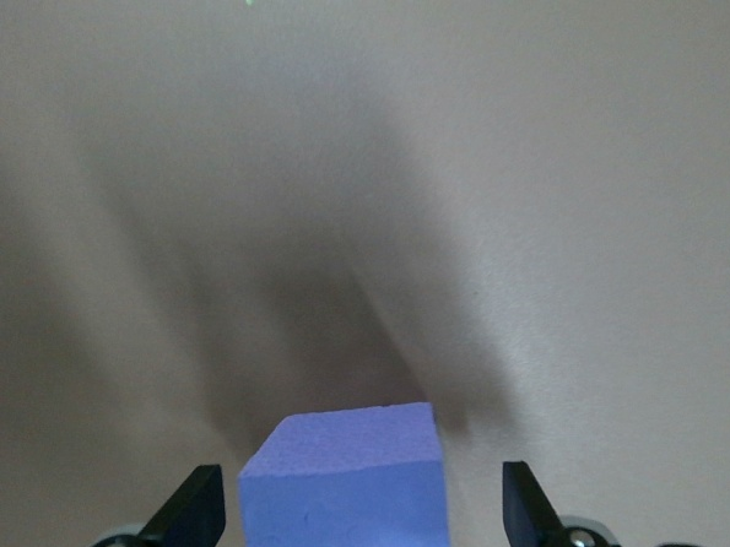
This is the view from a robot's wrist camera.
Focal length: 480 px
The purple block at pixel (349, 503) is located 3.4cm from the end effector's fingertips.
